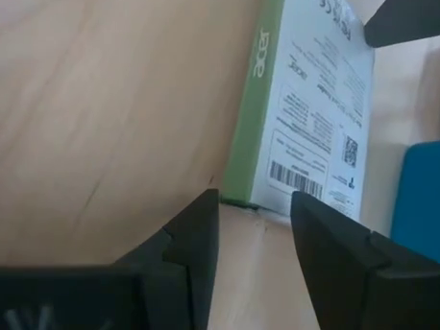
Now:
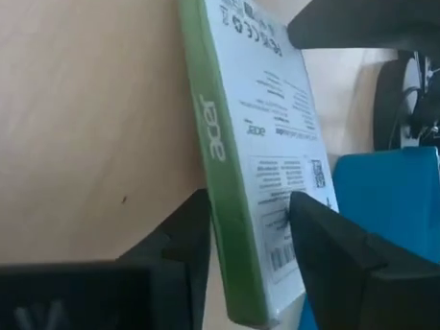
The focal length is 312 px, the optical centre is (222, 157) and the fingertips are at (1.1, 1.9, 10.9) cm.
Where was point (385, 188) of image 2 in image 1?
out of view
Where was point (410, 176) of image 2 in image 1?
out of view
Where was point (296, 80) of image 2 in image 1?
[359, 70]
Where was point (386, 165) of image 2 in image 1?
out of view
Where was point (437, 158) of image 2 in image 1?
out of view
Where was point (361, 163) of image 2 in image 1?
[433, 151]
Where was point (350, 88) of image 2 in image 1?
[417, 78]
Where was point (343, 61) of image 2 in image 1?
[409, 53]
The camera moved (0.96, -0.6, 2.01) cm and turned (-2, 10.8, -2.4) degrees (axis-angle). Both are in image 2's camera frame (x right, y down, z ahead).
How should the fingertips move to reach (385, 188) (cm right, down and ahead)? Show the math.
Match in image 1: out of view, so can't triangulate
Depth: about 20.8 cm
Right of the camera = (x - centre x) * depth / focal length = (385 - 222) * 20.8 / 312 = 10.9 cm
Down from the camera = (y - centre y) * depth / focal length = (188 - 157) * 20.8 / 312 = 2.1 cm
From the fingertips = (right, down, depth) - fingertips = (10.9, 2.1, 20.8) - (1.1, 1.9, 10.9) = (9.8, 0.2, 9.9) cm
Would the fingertips close on that exact spot? no
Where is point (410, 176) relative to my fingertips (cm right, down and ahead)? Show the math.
Match in image 1: out of view, so can't triangulate
Depth: about 20.2 cm
Right of the camera = (x - centre x) * depth / focal length = (410 - 222) * 20.2 / 312 = 12.2 cm
Down from the camera = (y - centre y) * depth / focal length = (176 - 157) * 20.2 / 312 = 1.2 cm
From the fingertips = (right, down, depth) - fingertips = (12.2, 1.2, 20.2) - (1.1, 1.9, 10.9) = (11.1, -0.7, 9.3) cm
Would the fingertips close on that exact spot? no
